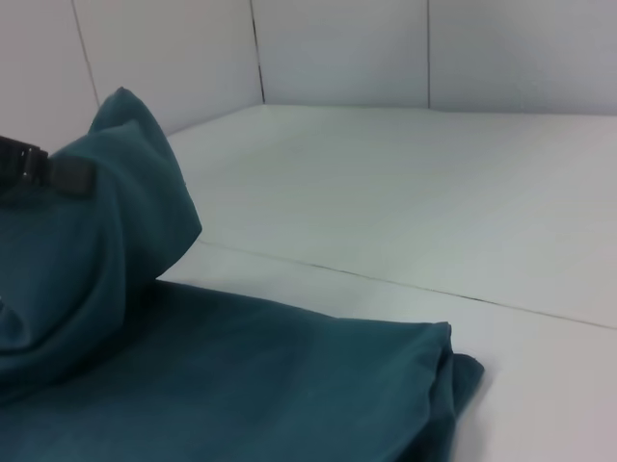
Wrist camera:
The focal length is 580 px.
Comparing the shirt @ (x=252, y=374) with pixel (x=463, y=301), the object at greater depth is pixel (x=463, y=301).
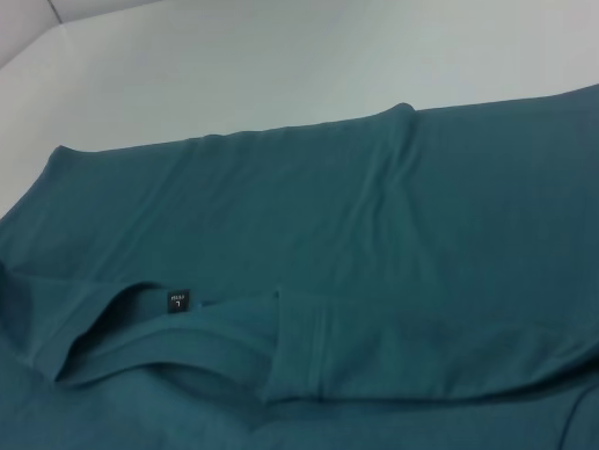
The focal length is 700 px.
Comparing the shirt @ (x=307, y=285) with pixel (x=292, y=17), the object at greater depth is pixel (x=292, y=17).
